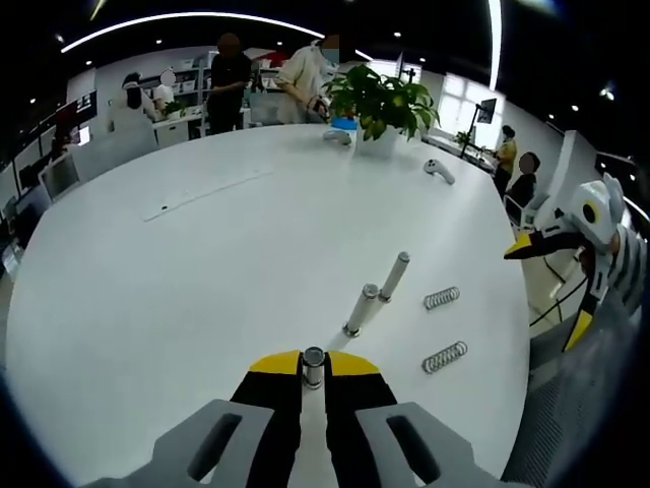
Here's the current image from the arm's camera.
Query: How much distance separates the camera from the point at (x=156, y=264)?
[A] 0.128 m
[B] 0.049 m
[C] 0.208 m
[D] 0.079 m
Result: C
Query: Along the viewing direction, how far away is the point at (x=379, y=312)?
[A] 0.125 m
[B] 0.203 m
[C] 0.076 m
[D] 0.330 m
Result: B
Query: What's the z-distance of the point at (x=152, y=164) from the camera?
[A] 0.325 m
[B] 0.745 m
[C] 0.492 m
[D] 1.128 m
Result: C
